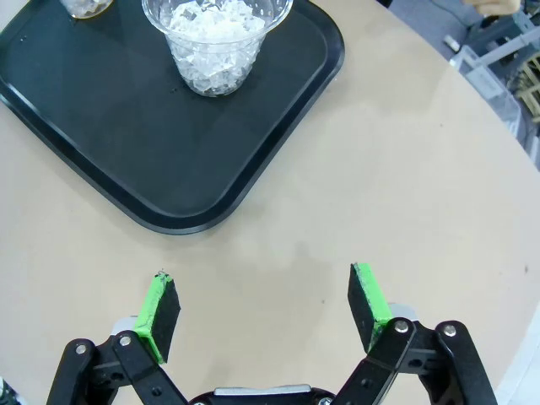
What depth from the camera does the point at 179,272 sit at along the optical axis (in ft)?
0.761

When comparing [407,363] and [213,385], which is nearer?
[407,363]

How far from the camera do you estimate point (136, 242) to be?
0.230m

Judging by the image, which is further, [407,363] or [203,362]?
[203,362]

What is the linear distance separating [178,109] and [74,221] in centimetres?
13.3

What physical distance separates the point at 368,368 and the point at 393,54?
1.091ft

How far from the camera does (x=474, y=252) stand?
11.08 inches

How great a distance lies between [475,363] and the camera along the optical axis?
0.227 feet

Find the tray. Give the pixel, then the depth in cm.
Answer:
(161, 126), 24.2 cm

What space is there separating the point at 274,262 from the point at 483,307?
0.245 m

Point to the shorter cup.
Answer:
(217, 40)

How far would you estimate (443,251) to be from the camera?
0.275 m

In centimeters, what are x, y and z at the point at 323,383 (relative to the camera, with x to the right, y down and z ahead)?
(4.2, 15.0, 23.1)

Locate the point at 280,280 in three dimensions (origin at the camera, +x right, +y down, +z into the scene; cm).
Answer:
(0.5, 5.8, 24.4)

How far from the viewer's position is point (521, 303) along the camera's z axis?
284 millimetres

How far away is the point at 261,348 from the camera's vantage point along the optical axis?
0.231 meters

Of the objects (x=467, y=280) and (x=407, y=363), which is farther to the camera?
(x=467, y=280)

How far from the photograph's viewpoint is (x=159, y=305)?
110 millimetres

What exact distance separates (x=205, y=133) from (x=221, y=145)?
0.017 m
